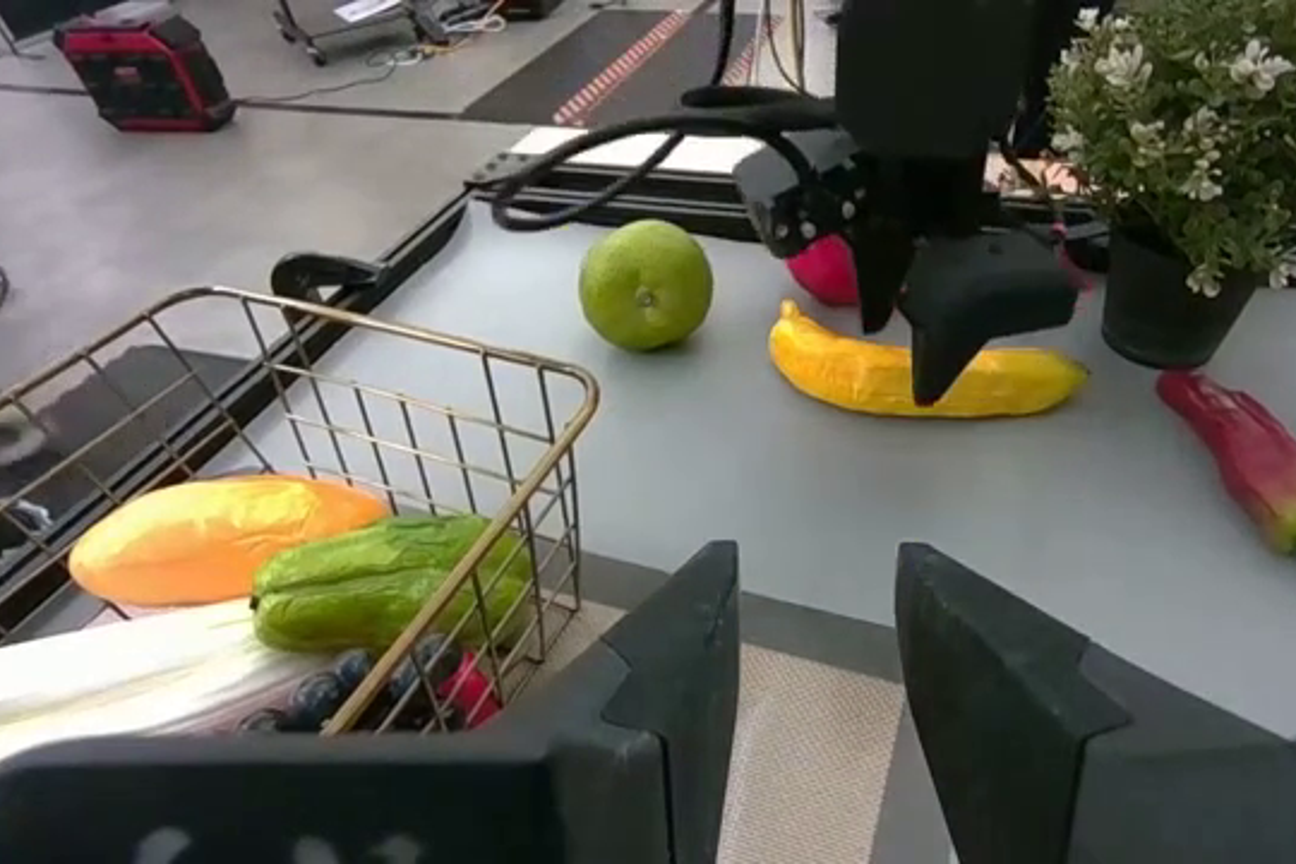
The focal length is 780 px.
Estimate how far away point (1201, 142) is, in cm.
33.2
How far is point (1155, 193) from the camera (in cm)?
36.5
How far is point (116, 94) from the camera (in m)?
2.956
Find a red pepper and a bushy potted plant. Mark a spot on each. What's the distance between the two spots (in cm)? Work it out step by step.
Red pepper: pixel (1294, 505), depth ≈ 33.3 cm
Bushy potted plant: pixel (1251, 111), depth ≈ 33.3 cm
Difference across the image ≈ 17.1 cm
Depth difference = 33.3 − 33.3 = 0.0 cm
Straight-line distance = √(difference across the image² + depth difference²) = √(17.1² + 0.0²) = 17.1 cm
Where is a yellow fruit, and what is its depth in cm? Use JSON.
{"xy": [850, 373], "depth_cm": 41.8}
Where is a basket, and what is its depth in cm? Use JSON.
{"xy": [248, 385], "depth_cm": 46.5}
